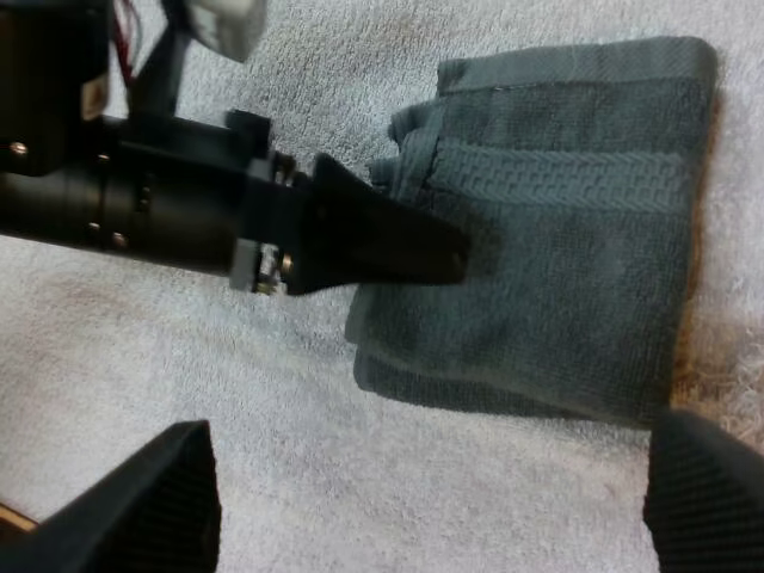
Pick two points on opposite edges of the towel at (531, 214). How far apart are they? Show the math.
Physical size ≈ 16.7 cm
Edge pixels: (503, 389), (559, 46)
Apparent size = √((559 - 503)² + (389 - 46)²) = 348 px
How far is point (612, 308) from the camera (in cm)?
30.0
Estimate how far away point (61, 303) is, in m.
0.504
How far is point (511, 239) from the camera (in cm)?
32.8
